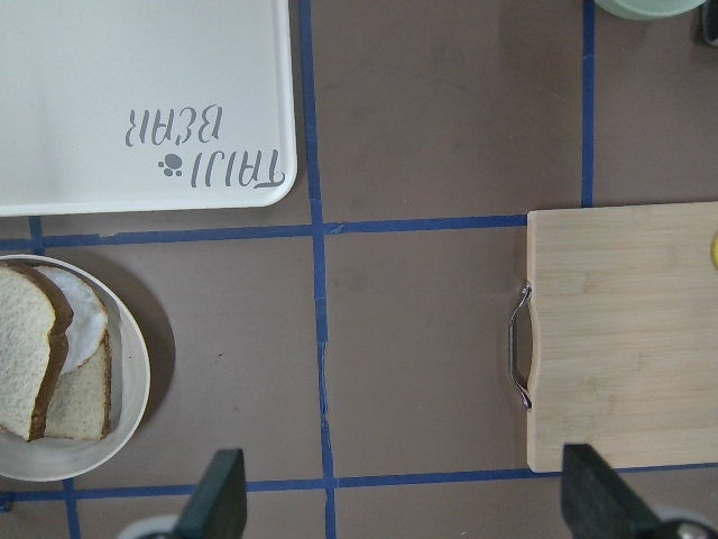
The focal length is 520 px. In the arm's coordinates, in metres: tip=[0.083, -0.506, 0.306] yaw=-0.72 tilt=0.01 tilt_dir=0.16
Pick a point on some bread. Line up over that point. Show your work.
Bread: pixel (36, 313)
Spot straight below the gripper: (373, 305)
Offset right in the image ≈ -0.274 m
Offset up in the image ≈ 0.006 m
Image right, in the arm's axes = (cos(yaw), sin(yaw)) = (cos(-0.72), sin(-0.72)) = (0.752, -0.659)
Image up, in the arm's axes = (-sin(yaw), cos(yaw)) = (0.659, 0.752)
Move = offset right × image right + offset up × image up = -0.274 × (0.752, -0.659) + 0.006 × (0.659, 0.752) = (-0.202, 0.185) m
New position = tip + move = (0.083, -0.506) + (-0.202, 0.185) = (-0.119, -0.321) m
Length of the move = √((-0.202)² + 0.185²) = 0.274 m
Lined up already (within 0.02 m)? 0.274 ≥ 0.02, so no
